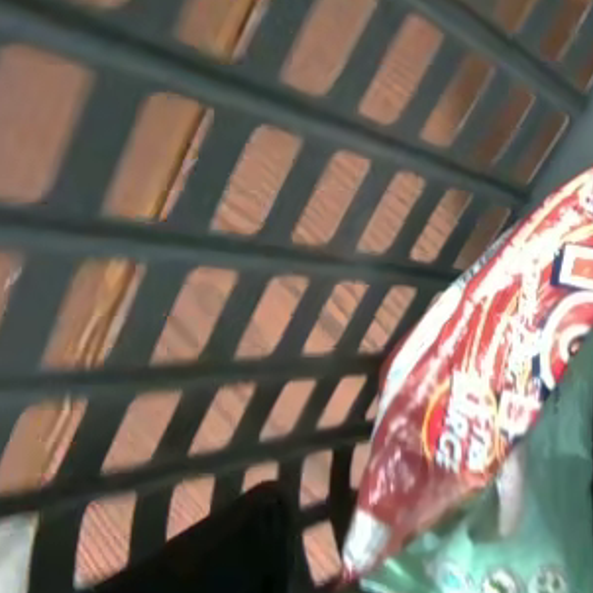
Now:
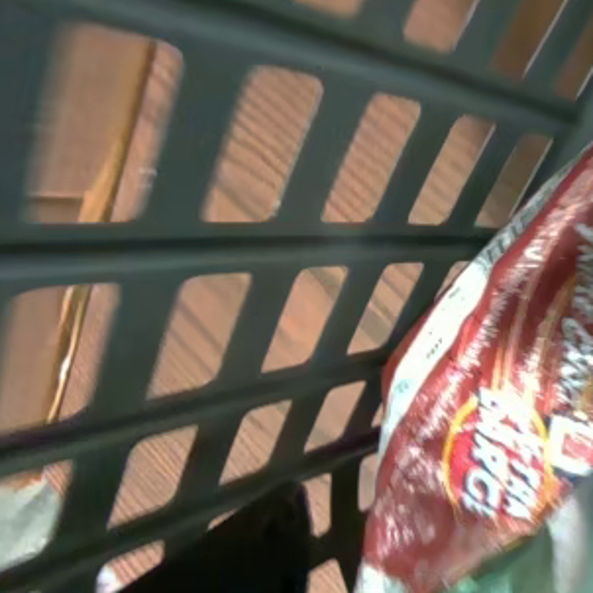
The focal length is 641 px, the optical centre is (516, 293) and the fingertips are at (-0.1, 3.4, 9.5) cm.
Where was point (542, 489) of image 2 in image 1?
[492, 447]
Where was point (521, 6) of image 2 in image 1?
[492, 122]
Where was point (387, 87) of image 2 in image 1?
[406, 168]
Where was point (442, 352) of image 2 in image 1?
[428, 345]
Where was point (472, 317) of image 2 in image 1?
[450, 320]
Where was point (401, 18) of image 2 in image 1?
[419, 127]
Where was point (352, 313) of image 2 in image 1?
[364, 318]
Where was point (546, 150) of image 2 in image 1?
[506, 216]
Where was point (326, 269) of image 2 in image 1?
[352, 284]
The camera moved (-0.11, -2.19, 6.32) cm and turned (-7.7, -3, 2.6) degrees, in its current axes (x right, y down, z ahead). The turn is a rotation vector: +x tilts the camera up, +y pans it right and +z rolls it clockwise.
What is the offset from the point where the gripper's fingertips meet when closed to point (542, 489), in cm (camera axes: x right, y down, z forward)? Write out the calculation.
In image 1: (492, 447)
Lens distortion: small
Without the rotation = (492, 447) rotated by (7.7, 3, -2.6) degrees = (531, 358)
Parallax in y = 358 - 489 = -131 px
Pixels from centre = 358 - 293 = 65 px
Depth = (focal length * move down - pixels from centre * move ahead) / parallax = (641 * (-2.19) - 65 * 6.32) / (-131) = (-1403.79 - 410.8) / (-131) = -1814.59 / (-131) = 13.9 cm
Right of the camera = (x - centre x) * depth / focal length = (542 - 516) * 13.9 / 641 = 0.6 cm
Down from the camera = (y - centre y) * depth / focal length = (489 - 293) * 13.9 / 641 = 4.3 cm
Offset = (right, down, depth) - fingertips = (0.6, 4.3, 13.9) - (-0.1, 3.4, 9.5) = (0.7, 0.9, 4.4) cm
Is that point where the fingertips would close? no
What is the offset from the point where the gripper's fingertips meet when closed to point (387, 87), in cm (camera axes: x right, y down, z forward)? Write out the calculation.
In image 1: (406, 168)
Lens distortion: small
Without the rotation = (406, 168) rotated by (7.7, 3, -2.6) degrees = (429, 82)
Parallax in x = 429 - 387 = 42 px
Pixels from centre = 429 - 516 = -87 px
Depth = (focal length * move right - pixels from centre * move ahead) / parallax = (641 * (-0.11) - (-87) * 6.32) / 42 = (-70.51 - (-549.84)) / 42 = 479.33 / 42 = 11.4 cm
Right of the camera = (x - centre x) * depth / focal length = (387 - 516) * 11.4 / 641 = -2.3 cm
Down from the camera = (y - centre y) * depth / focal length = (87 - 293) * 11.4 / 641 = -3.7 cm
Offset = (right, down, depth) - fingertips = (-2.3, -3.7, 11.4) - (-0.1, 3.4, 9.5) = (-2.2, -7.1, 1.9) cm
Is that point where the fingertips would close? no
